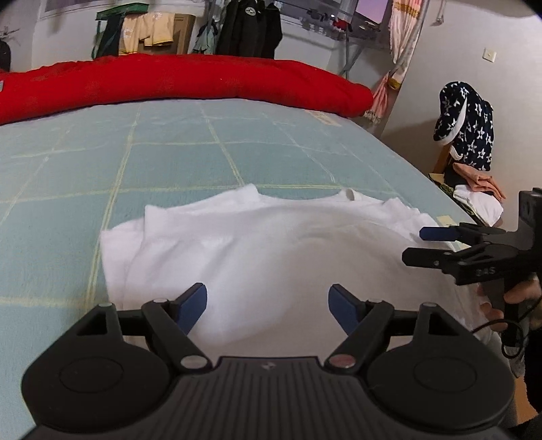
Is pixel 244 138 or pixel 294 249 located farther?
pixel 244 138

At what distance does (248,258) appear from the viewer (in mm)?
202

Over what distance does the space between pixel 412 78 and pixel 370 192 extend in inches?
64.26

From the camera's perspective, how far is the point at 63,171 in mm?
249

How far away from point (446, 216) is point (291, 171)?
34.2 centimetres

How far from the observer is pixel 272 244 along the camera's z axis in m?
0.220

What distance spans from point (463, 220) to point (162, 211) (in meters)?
0.596

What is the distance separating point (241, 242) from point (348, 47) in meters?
2.554

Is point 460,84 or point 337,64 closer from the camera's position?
point 460,84

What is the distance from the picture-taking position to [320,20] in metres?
1.775

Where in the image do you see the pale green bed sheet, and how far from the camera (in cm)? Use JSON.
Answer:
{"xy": [169, 159], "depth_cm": 32.0}

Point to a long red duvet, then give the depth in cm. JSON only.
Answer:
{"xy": [176, 81], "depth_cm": 52.9}

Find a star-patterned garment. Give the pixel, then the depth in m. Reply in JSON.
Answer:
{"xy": [465, 135], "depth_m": 0.861}

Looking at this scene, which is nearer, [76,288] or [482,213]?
[76,288]

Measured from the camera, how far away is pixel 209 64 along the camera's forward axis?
0.576 meters

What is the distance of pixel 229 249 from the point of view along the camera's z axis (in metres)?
0.203

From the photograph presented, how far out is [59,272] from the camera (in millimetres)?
152

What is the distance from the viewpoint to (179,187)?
27.6cm

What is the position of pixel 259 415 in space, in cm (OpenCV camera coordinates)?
(-0.2, 4.0, 4.2)

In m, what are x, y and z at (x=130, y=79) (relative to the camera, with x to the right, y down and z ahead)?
(-0.342, -0.369, 0.475)

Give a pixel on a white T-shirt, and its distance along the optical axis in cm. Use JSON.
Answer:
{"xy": [257, 249], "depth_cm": 21.1}
